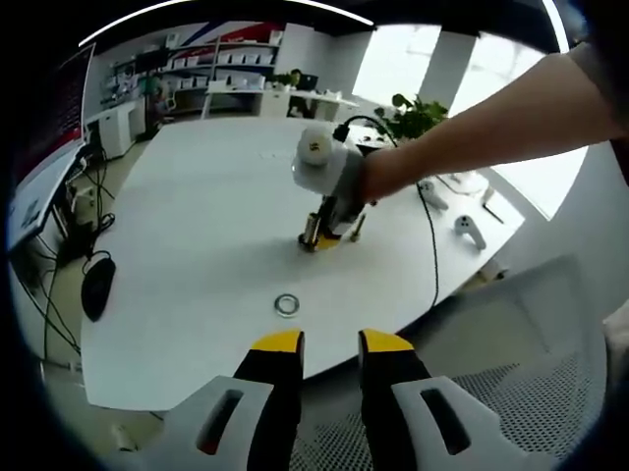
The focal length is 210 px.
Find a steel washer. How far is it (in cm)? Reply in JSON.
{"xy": [286, 305], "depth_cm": 27.6}
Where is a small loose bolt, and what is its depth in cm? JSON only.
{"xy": [355, 235], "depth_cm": 40.5}
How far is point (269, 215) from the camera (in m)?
0.403
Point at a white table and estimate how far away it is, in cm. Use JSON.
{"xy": [197, 226], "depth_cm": 33.3}
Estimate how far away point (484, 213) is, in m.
0.790
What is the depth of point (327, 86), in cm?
395.8
